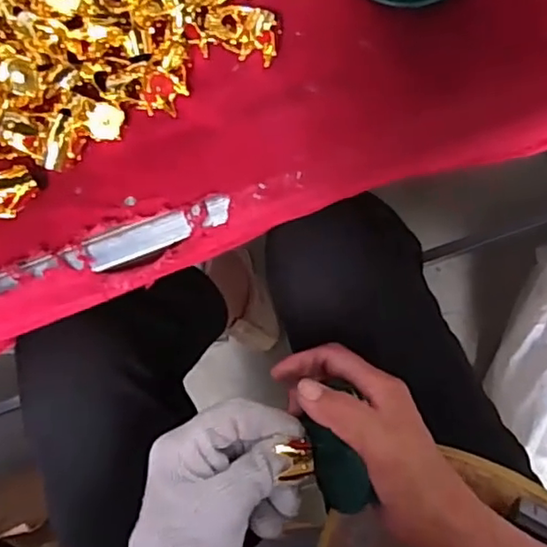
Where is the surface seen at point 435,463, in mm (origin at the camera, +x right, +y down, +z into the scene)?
(95, 110, 353)

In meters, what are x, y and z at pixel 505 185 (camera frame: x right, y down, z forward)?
(0.433, -0.166, 1.096)

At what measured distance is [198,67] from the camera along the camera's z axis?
1.268 ft

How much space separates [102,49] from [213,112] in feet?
0.266

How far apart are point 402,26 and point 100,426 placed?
399mm

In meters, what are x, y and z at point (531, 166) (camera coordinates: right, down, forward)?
(0.469, -0.195, 1.068)

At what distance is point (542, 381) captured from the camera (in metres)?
0.615

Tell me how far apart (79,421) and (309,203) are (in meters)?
0.289

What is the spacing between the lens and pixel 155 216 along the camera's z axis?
1.235 feet

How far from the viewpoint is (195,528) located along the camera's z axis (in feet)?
1.090

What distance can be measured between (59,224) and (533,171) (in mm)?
921

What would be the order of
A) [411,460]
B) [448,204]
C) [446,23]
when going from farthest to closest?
[448,204] > [446,23] > [411,460]

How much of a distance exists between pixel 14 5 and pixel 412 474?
1.230ft

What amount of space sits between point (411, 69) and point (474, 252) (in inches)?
26.71

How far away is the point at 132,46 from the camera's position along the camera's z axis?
38.0cm

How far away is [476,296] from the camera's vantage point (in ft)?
3.273

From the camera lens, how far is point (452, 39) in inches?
13.90

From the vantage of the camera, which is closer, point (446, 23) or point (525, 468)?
point (446, 23)

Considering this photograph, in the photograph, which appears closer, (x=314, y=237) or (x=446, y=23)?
(x=446, y=23)

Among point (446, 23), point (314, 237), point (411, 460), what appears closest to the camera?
point (411, 460)

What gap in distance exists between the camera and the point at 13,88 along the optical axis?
14.96 inches

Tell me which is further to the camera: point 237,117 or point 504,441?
point 504,441

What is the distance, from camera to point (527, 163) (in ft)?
3.509
